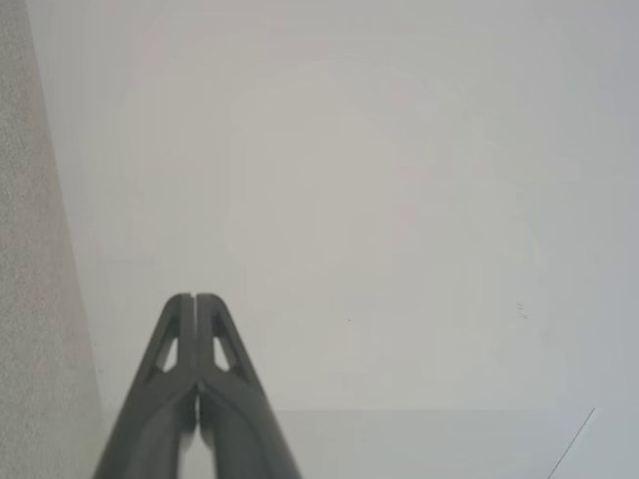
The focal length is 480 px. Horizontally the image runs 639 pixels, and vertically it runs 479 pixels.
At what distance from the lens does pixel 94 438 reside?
0.454m

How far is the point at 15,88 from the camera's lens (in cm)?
27.8

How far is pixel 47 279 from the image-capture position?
32.3 cm

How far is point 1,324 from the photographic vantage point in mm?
250
